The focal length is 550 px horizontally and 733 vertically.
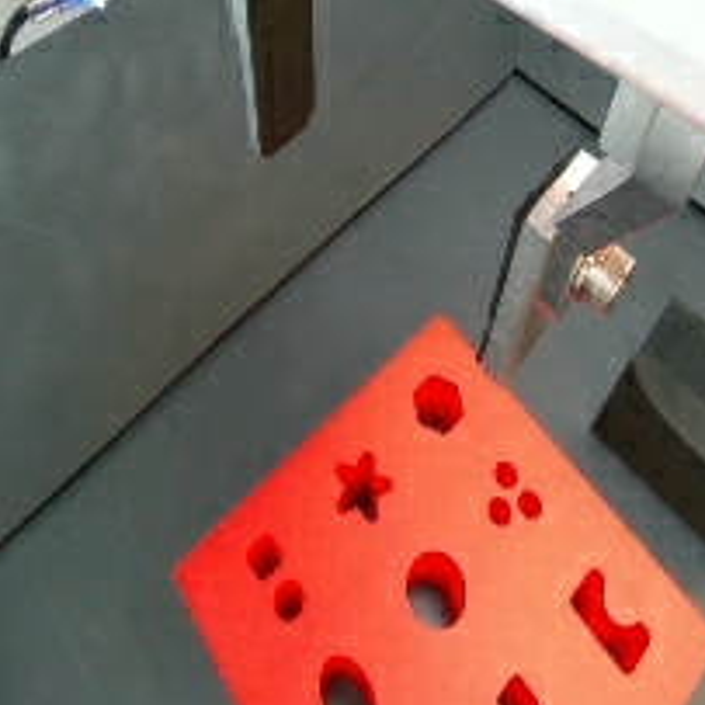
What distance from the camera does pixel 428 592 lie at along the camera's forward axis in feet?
1.177

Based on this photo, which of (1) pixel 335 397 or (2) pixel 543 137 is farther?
(2) pixel 543 137

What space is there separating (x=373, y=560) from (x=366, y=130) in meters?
0.302

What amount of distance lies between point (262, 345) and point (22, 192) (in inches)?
7.54

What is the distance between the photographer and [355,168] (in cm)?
50.5

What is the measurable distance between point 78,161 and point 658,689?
0.446 meters

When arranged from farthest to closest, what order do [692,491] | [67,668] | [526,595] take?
1. [692,491]
2. [67,668]
3. [526,595]

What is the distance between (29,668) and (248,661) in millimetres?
157

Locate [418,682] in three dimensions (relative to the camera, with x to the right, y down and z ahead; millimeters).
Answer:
(37, 137, 304)

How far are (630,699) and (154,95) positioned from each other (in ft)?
1.416

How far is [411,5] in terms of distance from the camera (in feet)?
1.626

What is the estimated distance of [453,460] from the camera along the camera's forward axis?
1.183 feet

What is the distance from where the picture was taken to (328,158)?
48.7 centimetres

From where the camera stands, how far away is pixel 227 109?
43.5cm

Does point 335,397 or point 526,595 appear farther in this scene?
point 335,397

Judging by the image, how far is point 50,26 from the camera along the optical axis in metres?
0.576

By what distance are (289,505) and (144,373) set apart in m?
0.154

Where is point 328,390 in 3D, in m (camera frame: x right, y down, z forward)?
(-0.019, 0.023, 0.437)

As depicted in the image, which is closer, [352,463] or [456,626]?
[456,626]

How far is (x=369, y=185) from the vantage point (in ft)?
1.694

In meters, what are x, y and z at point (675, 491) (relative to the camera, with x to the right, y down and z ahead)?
(0.229, 0.074, 0.386)

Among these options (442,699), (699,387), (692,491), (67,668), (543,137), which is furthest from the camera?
(543,137)

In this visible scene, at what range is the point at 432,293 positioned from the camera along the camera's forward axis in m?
0.479
